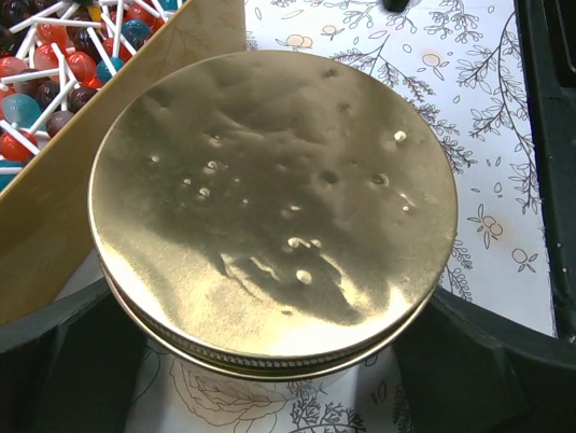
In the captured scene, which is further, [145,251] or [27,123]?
[27,123]

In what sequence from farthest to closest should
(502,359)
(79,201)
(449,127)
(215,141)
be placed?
(449,127) → (79,201) → (215,141) → (502,359)

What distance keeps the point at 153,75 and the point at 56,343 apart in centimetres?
10.2

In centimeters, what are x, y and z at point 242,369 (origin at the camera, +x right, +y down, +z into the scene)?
(-0.9, 3.0, 8.1)

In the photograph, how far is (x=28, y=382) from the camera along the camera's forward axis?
71 millimetres

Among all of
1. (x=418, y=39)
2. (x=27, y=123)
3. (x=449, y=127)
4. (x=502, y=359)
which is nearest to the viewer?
(x=502, y=359)

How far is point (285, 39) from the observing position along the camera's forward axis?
0.708 ft

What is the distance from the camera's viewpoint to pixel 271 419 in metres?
0.131

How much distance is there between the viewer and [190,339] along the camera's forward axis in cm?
7.5

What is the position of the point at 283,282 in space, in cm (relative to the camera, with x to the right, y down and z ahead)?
(-0.1, 1.3, 8.1)

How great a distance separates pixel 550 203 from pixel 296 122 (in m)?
0.133

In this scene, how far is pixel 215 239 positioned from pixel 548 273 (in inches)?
5.29

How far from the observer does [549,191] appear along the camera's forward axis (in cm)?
18.1

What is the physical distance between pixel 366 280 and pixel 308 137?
0.036 m

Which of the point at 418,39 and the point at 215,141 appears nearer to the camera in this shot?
the point at 215,141

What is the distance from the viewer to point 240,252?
0.084m

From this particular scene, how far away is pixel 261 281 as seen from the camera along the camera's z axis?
0.266ft

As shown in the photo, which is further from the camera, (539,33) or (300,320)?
(539,33)

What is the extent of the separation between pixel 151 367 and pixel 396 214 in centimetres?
9.6

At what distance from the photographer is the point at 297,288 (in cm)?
8.1

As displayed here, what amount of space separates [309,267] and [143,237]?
3.4 centimetres

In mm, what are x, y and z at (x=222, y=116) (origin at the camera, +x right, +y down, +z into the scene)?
(-16, -24, 100)

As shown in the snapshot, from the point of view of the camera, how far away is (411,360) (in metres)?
0.121
